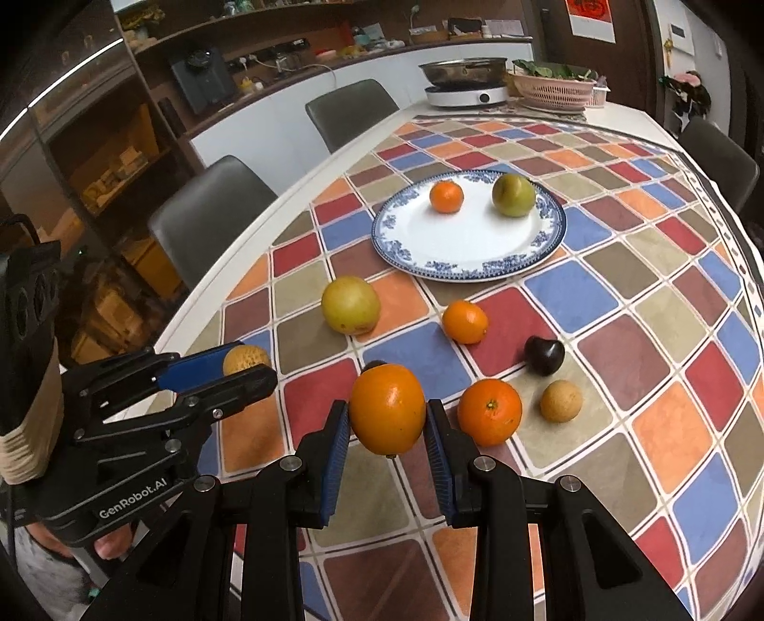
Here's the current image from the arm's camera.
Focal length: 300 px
Which do you think is wider in real life, the dark plum located at 545,355 or the yellow-green pear located at 351,305?
=> the yellow-green pear
For a robot that picked up the dark plum located at 545,355, which way would it carry it to reach the yellow-green pear located at 351,305, left or right in the frame?
=> left
